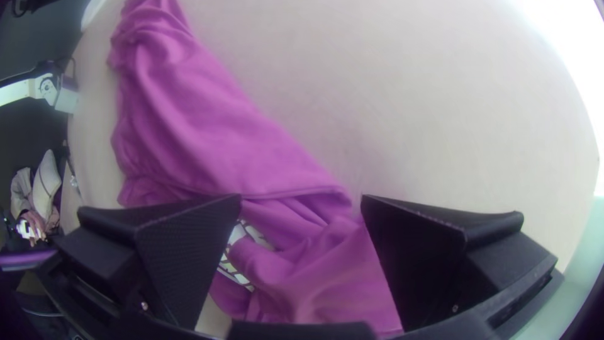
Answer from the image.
In camera coordinates, the spot at column 457, row 274 has a depth of 4 cm.
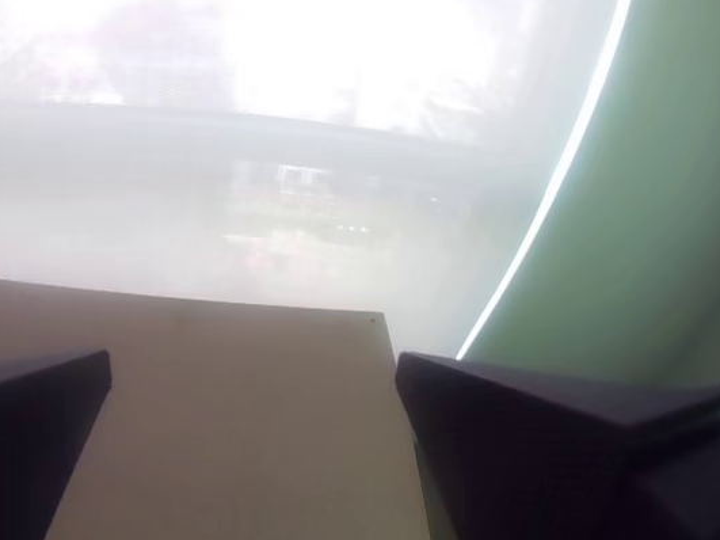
In camera coordinates, the spot at column 548, row 274 has a depth of 95 cm.
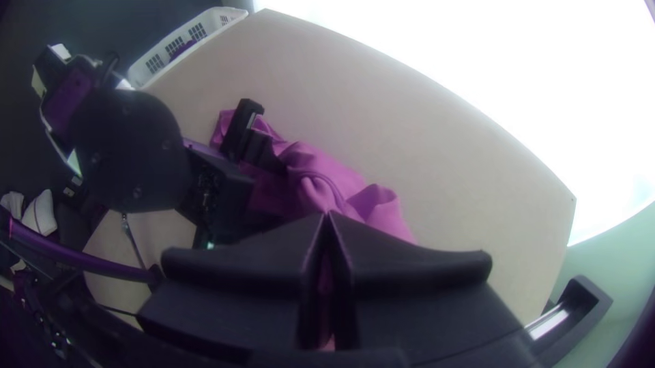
In camera coordinates, the spot at column 217, row 52 has a depth of 64 cm.
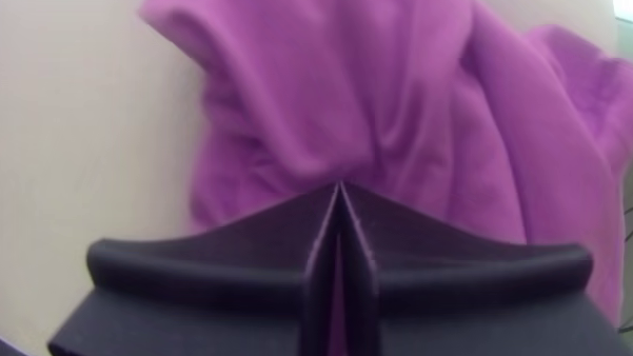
In camera coordinates, the spot at column 217, row 60 has a depth of 12 cm.
